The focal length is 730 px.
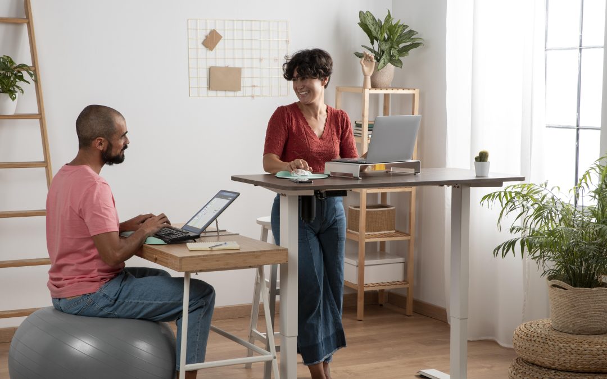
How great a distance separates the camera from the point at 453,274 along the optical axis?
10.8 ft

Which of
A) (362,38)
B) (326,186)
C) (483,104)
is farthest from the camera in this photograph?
(362,38)

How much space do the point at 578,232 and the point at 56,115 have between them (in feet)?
9.41

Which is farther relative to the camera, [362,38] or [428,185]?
[362,38]

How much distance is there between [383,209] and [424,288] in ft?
1.99

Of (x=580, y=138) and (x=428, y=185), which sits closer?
(x=428, y=185)

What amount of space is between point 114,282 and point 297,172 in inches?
32.4

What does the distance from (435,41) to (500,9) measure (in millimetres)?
693

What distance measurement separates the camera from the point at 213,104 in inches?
180

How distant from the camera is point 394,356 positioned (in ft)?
12.9

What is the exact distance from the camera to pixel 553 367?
3102 mm

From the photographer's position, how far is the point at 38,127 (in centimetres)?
415

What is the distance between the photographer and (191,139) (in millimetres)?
4535

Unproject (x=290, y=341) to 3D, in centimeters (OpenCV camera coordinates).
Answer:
(-5, 58, 280)

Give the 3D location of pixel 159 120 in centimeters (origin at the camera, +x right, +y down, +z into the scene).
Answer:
(-87, -42, 444)

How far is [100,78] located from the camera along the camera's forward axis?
427cm

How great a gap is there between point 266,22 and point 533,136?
1.82m

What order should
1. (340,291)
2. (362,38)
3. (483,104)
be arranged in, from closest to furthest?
(340,291), (483,104), (362,38)

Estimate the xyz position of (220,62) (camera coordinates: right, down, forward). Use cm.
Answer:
(-52, -79, 456)

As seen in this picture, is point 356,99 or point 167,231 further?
point 356,99

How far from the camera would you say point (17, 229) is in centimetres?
413

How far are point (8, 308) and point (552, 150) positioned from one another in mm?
3174

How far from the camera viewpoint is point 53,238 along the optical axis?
2814 mm
